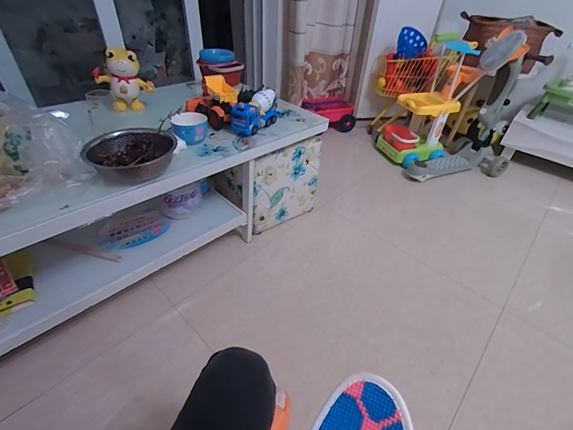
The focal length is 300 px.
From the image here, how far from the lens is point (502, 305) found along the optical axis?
1093mm

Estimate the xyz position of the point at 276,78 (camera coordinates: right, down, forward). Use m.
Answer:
(-0.068, -0.901, 2.010)

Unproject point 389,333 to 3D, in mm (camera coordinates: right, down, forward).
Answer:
(328, 377, 971)

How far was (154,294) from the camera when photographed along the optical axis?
1004 millimetres

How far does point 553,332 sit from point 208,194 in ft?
4.325

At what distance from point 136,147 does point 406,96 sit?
1531mm

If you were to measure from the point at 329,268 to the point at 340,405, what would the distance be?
0.963 metres

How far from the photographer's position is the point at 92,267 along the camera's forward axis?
889 mm

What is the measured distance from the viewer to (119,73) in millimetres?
1034

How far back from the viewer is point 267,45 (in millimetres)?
1905

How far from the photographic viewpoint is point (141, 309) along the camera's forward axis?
0.962 meters

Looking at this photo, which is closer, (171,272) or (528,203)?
(171,272)

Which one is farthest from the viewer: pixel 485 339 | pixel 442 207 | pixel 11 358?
pixel 442 207

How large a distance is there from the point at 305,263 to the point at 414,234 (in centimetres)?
52.9

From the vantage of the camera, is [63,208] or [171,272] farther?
[171,272]

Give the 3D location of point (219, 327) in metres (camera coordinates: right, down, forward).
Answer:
(-0.206, 0.348, 0.939)

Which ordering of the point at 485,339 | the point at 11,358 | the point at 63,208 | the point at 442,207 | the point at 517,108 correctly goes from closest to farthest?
the point at 63,208 → the point at 11,358 → the point at 485,339 → the point at 442,207 → the point at 517,108

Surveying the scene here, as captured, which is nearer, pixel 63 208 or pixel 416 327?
pixel 63 208

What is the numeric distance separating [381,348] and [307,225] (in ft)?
1.925

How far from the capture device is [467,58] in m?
1.624

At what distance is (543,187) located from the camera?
1.746 meters

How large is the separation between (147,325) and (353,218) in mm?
936

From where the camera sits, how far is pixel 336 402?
8.33 inches
